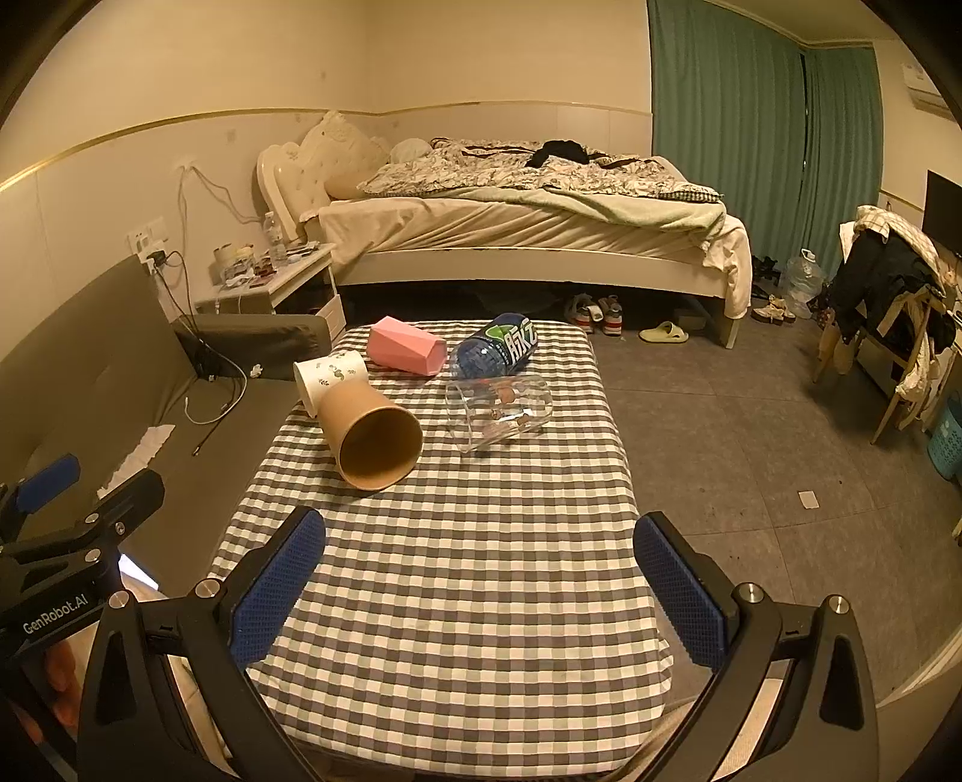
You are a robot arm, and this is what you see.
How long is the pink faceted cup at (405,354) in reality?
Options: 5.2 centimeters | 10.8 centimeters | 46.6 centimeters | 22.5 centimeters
10.8 centimeters
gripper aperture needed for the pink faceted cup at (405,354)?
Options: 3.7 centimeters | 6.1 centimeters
6.1 centimeters
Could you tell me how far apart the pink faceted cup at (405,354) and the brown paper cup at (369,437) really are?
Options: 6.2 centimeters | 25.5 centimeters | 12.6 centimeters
12.6 centimeters
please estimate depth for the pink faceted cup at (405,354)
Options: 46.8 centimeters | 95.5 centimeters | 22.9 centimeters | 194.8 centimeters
46.8 centimeters
